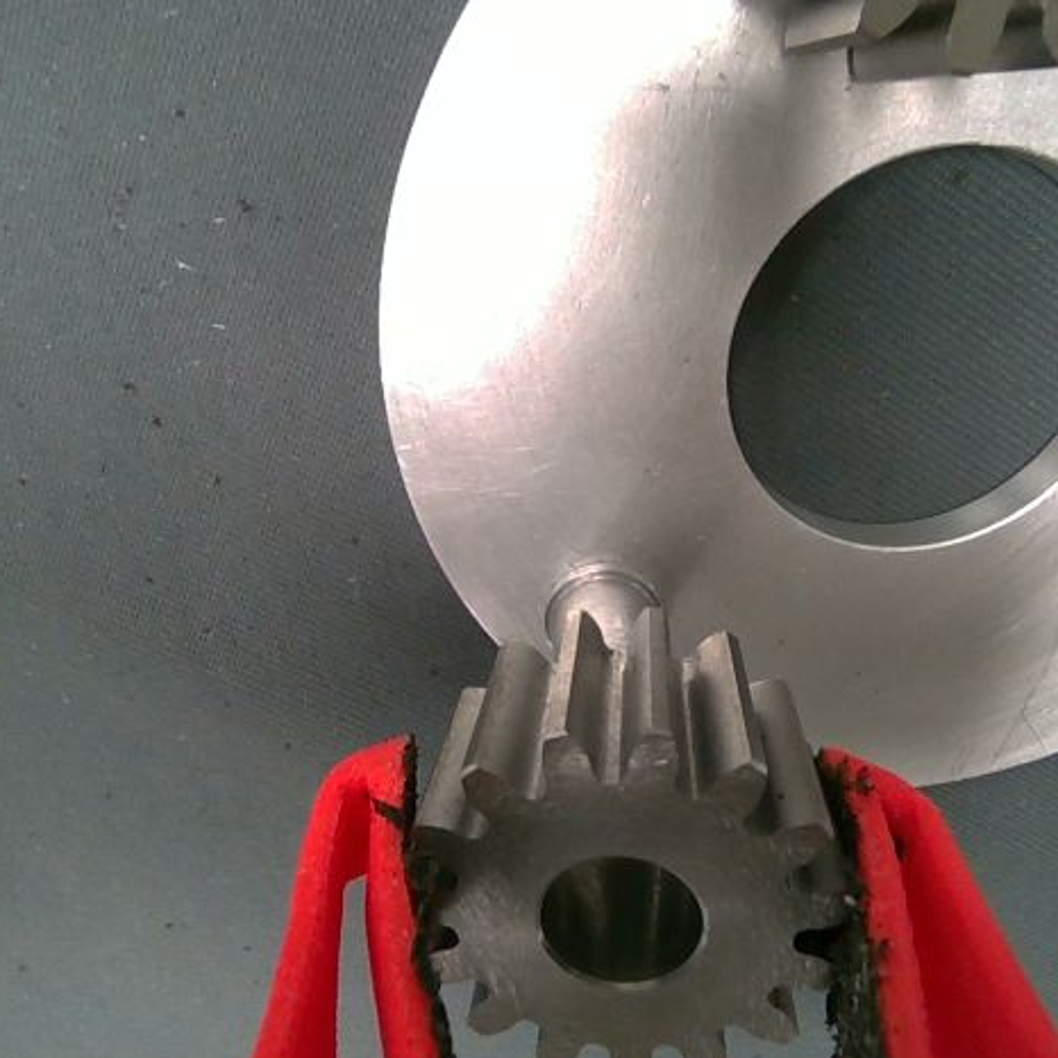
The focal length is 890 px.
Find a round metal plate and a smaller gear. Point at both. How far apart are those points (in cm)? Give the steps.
Round metal plate: pixel (614, 157), depth: about 10.2 cm
Smaller gear: pixel (623, 827), depth: about 7.7 cm
Offset across the image: about 7.0 cm
Depth offset = 10.2 - 7.7 = 2.5 cm
Distance = sqrt(offset across the image^2 + depth offset^2) = sqrt(7.0^2 + 2.5^2) = 7.4 cm
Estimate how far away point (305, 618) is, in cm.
13.8
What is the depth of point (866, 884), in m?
0.074
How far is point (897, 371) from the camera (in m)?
0.118
